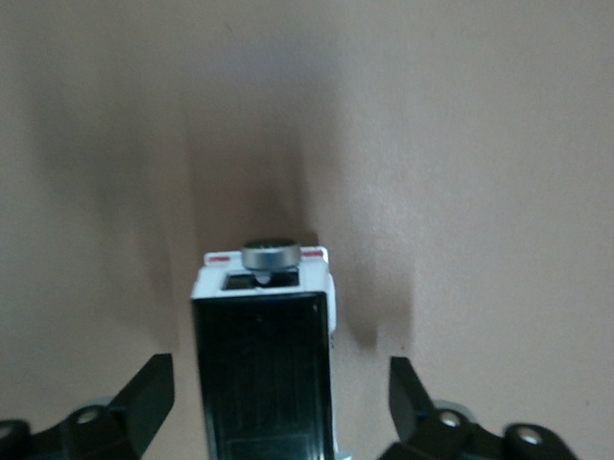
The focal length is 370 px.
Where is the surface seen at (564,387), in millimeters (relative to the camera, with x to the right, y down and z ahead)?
(125, 77, 181)

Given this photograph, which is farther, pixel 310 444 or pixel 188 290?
pixel 188 290

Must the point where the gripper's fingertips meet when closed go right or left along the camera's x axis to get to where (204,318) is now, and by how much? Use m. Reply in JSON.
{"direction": "left", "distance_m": 0.021}

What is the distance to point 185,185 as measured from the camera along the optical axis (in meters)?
0.16

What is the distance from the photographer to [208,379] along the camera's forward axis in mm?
116

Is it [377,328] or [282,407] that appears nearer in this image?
[282,407]

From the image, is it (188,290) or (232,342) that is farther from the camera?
(188,290)

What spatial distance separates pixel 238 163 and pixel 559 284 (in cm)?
15.7

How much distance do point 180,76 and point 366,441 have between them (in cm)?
18.6

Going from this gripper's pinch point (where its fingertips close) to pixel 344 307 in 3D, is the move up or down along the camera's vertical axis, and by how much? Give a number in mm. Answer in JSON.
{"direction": "up", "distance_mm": 26}

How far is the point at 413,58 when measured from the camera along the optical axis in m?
0.15

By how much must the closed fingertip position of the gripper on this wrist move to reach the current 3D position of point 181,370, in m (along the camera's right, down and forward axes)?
(-0.047, 0.004, 0.004)

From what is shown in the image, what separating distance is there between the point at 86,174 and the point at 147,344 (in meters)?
0.08

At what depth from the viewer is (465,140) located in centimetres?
16.0

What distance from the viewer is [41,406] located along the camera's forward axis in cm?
16.7

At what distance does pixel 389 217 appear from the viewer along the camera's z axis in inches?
6.43

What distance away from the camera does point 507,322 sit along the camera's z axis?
0.17 meters

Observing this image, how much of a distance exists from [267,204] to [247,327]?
0.200 feet

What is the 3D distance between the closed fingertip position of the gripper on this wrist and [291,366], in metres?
0.05

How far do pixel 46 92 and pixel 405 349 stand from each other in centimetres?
18.9

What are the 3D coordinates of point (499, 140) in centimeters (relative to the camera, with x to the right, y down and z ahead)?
(8.3, -4.0, 16.1)

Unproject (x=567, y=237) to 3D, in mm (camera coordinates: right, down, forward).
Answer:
(119, 3, 169)

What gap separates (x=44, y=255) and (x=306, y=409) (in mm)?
127

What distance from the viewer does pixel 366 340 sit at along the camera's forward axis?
0.17 meters

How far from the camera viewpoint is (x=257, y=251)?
126 millimetres
